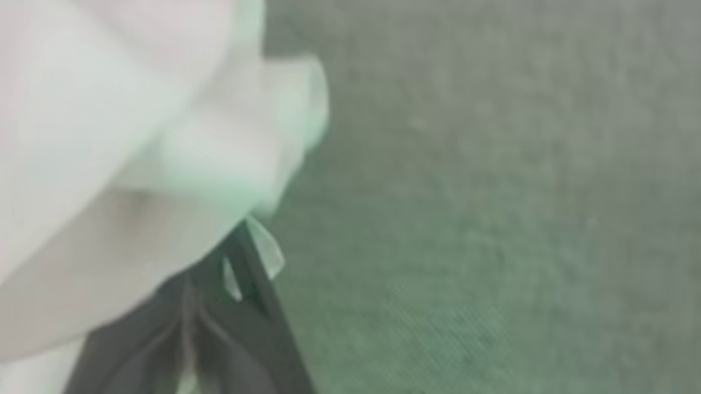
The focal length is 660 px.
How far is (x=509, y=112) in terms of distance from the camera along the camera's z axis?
124 mm

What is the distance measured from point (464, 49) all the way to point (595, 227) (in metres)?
0.037

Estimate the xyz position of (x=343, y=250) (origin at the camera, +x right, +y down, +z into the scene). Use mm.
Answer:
(-2, 9, 124)

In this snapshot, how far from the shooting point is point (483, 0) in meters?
0.122

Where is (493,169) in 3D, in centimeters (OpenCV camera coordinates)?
(2.4, -0.5, 12.5)

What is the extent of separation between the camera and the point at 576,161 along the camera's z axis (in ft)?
0.414

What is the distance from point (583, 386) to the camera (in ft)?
0.429

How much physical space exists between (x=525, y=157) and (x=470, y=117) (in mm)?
11

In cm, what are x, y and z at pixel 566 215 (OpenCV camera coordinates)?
(3.6, 0.2, 12.7)

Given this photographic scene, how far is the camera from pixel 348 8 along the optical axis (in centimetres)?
12.0

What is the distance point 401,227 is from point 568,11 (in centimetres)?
4.7

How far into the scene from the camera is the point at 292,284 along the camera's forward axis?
0.409 ft

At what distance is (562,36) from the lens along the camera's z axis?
0.407 ft

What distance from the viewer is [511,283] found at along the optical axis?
0.127 meters

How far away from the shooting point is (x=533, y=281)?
0.418ft
